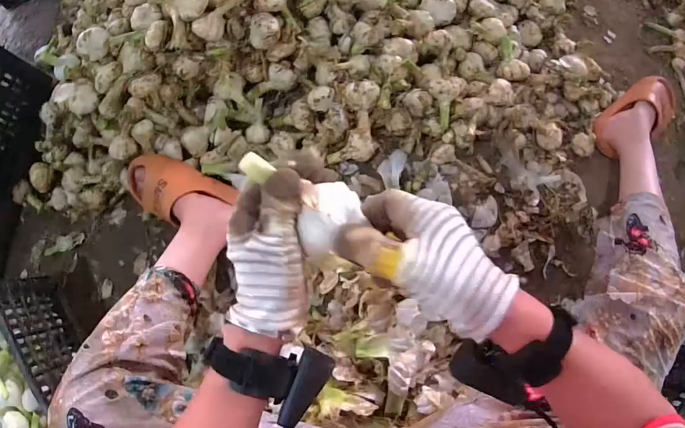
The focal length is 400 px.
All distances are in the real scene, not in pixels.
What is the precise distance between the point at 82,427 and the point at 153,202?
0.411 meters

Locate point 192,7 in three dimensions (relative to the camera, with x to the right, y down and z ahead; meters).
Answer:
(-0.222, -0.327, 0.517)

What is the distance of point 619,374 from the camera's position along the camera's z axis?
22.2 cm

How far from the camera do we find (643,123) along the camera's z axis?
0.556m

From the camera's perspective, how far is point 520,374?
0.829 feet

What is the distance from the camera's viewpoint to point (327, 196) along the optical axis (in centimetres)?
29.0

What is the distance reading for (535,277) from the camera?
0.618 meters

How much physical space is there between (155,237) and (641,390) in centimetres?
76.7

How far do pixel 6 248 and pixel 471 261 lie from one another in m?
0.956

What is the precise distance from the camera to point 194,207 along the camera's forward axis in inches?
23.37

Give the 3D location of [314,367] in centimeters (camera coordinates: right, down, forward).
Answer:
(-2.4, 12.7, 31.1)

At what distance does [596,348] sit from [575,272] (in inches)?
17.38

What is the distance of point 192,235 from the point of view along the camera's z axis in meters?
0.563

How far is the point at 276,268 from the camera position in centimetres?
26.8

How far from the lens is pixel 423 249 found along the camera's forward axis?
0.244 m

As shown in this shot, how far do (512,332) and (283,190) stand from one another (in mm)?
183

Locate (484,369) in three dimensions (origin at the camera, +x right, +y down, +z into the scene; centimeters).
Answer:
(10.9, 11.4, 26.8)
